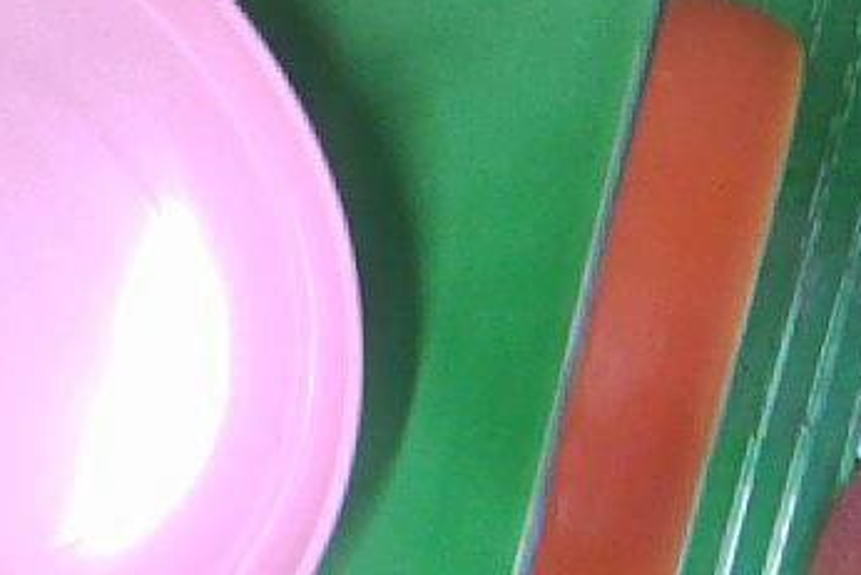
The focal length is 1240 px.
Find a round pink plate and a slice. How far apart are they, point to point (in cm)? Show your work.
Round pink plate: pixel (58, 294), depth ~ 25.9 cm
Slice: pixel (693, 212), depth ~ 14.9 cm
Difference across the image ~ 11.9 cm
Depth difference = 25.9 - 14.9 = 11.0 cm
Distance = sqrt(difference across the image**2 + depth difference**2) = sqrt(11.9**2 + 11.0**2) = 16.2 cm
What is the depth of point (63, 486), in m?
0.266
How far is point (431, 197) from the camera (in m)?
0.278
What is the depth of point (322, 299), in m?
0.260
